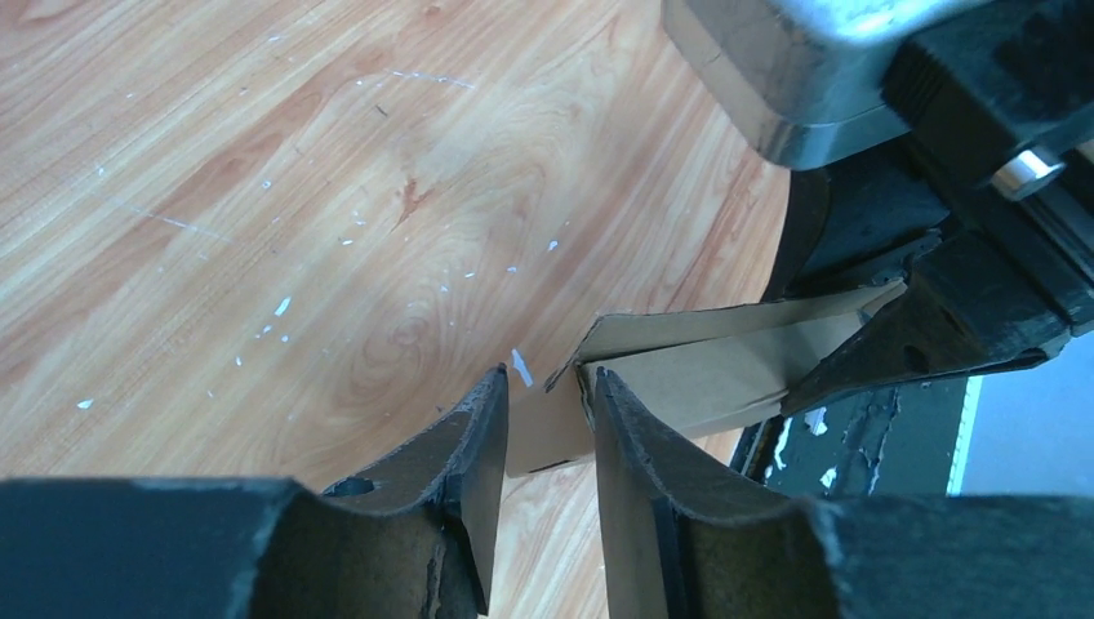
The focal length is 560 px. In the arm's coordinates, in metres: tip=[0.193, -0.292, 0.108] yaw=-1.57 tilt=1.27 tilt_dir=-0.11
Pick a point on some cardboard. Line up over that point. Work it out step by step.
Cardboard: pixel (708, 364)
Going straight down, the gripper lands at: (551, 379)
Error right in the picture ≈ 0.058 m
Error up in the picture ≈ 0.014 m
Picture right, in the arm's axes = (cos(yaw), sin(yaw)) = (cos(-1.57), sin(-1.57)) = (0.001, -1.000)
Picture up, in the arm's axes = (-sin(yaw), cos(yaw)) = (1.000, 0.001)
Move = error right × picture right + error up × picture up = 0.058 × (0.001, -1.000) + 0.014 × (1.000, 0.001) = (0.014, -0.058) m
Target = tip + move = (0.193, -0.292) + (0.014, -0.058) = (0.207, -0.350) m
Length of the move = √(0.014² + (-0.058)²) = 0.060 m
Lined up to begin with (within 0.02 m)? 0.060 ≥ 0.02, so no
